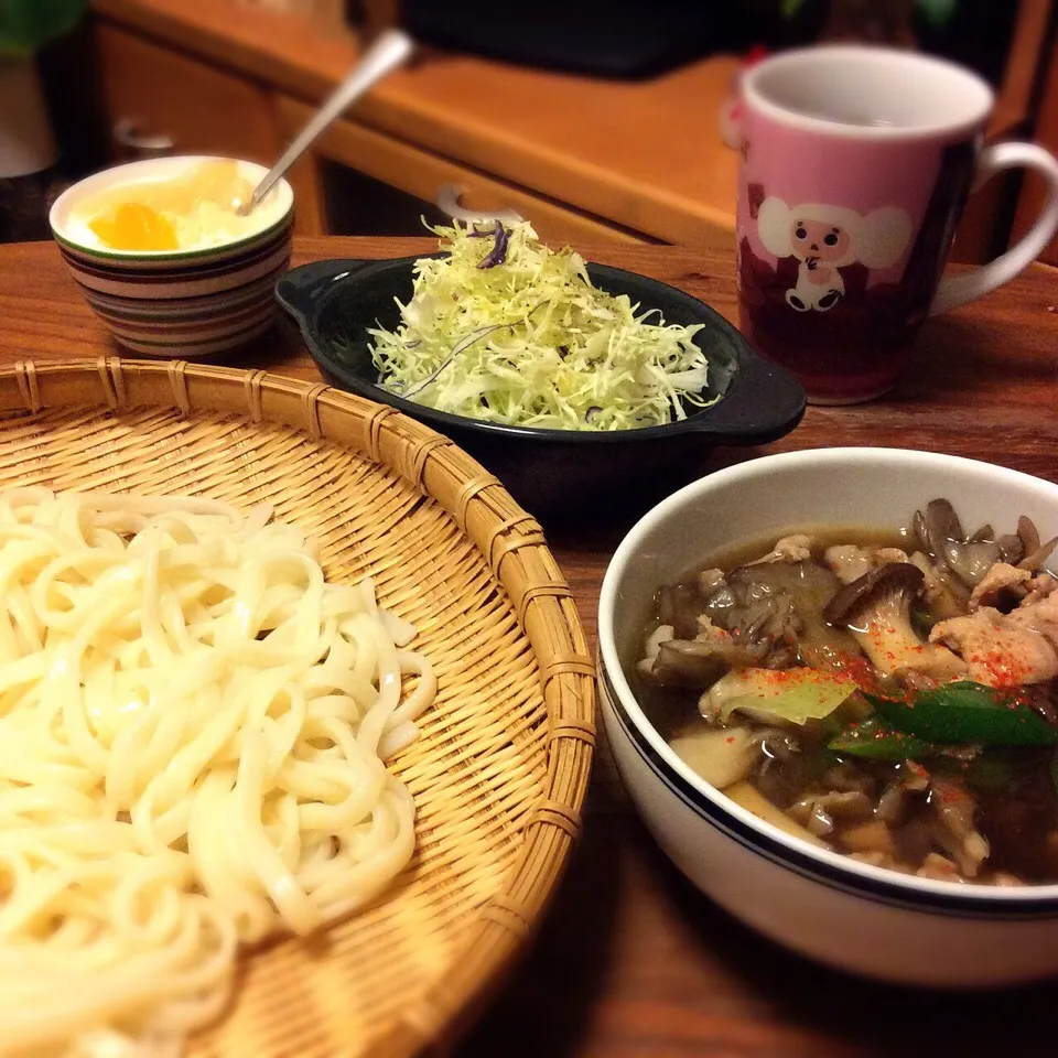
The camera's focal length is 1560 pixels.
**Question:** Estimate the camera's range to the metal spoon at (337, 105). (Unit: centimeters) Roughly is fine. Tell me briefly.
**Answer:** The distance between the lens and the metal spoon at (337, 105) is 66 cm.

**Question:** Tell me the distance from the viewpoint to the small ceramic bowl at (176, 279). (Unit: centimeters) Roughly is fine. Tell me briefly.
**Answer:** The camera sees the small ceramic bowl at (176, 279) at a depth of 62 cm.

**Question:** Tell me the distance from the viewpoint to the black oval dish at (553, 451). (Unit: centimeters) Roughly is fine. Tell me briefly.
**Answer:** The range from the camera to the black oval dish at (553, 451) is 54 cm.

